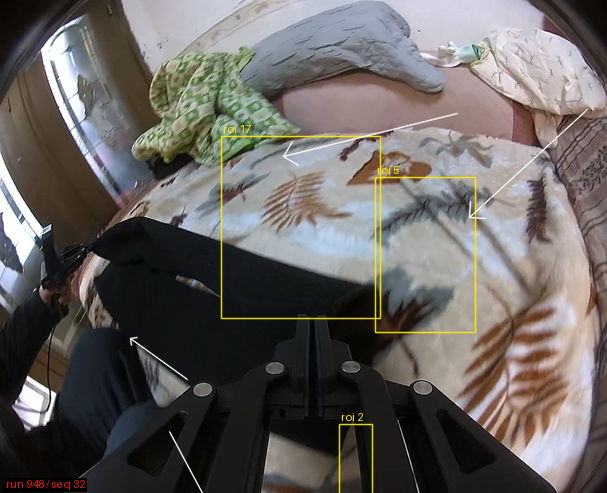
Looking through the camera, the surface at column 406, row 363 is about 0.16 m away.
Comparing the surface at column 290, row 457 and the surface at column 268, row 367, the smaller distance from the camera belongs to the surface at column 268, row 367.
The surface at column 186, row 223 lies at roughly 0.42 m from the camera.
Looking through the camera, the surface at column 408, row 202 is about 0.29 m away.
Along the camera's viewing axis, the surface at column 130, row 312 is 0.28 m out.
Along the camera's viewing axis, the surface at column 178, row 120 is 0.49 m out.
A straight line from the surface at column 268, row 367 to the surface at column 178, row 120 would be 0.70 m long.
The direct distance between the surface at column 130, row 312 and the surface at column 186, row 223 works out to 0.21 m.
